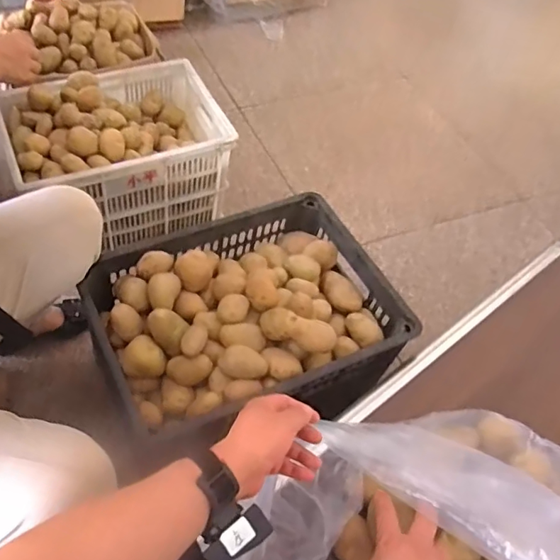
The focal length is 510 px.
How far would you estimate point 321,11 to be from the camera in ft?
7.56

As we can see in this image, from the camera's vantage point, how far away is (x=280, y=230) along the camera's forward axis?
1.06 meters

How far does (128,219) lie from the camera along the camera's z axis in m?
1.19

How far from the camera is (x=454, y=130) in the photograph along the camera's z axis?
177.4cm

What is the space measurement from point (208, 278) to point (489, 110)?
1418 mm

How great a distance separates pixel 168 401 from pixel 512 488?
1.567ft

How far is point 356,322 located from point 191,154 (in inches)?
20.74

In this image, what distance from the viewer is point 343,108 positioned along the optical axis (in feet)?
5.71

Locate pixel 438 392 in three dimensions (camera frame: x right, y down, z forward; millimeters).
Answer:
(237, 177, 825)

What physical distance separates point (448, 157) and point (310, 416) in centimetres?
131.7

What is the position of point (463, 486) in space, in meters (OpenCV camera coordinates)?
(0.206, 0.241, 0.613)

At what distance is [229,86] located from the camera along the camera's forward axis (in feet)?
5.62

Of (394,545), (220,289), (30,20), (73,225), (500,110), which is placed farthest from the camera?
(500,110)

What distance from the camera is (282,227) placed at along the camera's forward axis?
1061 millimetres

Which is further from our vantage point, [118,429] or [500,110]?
[500,110]

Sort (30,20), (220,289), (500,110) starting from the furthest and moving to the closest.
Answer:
(500,110), (30,20), (220,289)

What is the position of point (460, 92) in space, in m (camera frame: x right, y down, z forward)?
(0.613, -0.652, 2.002)

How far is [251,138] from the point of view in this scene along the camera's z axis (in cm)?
159.2

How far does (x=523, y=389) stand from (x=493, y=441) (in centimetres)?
15.6

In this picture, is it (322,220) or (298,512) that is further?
(322,220)

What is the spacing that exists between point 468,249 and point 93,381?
1061 millimetres

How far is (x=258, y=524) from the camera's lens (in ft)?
1.50

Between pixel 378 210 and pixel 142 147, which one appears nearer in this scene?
pixel 142 147
